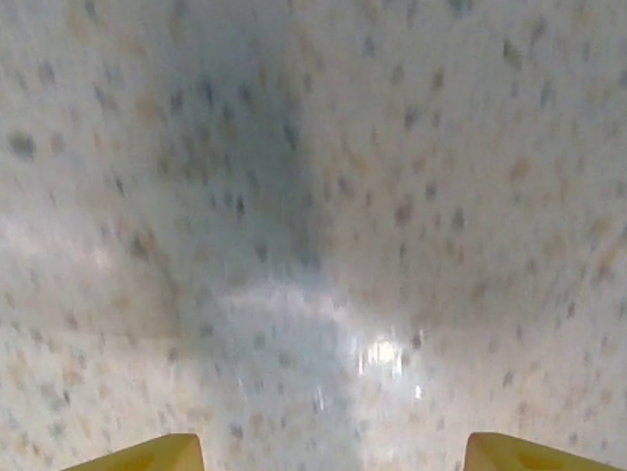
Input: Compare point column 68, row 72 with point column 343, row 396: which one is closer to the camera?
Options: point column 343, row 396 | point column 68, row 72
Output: point column 68, row 72
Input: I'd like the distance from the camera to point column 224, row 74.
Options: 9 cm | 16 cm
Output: 9 cm
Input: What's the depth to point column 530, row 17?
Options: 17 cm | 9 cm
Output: 9 cm
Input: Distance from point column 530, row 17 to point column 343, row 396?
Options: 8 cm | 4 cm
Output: 8 cm
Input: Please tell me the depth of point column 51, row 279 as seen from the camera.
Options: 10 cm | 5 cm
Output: 10 cm
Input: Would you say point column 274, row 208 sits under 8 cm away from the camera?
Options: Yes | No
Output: No
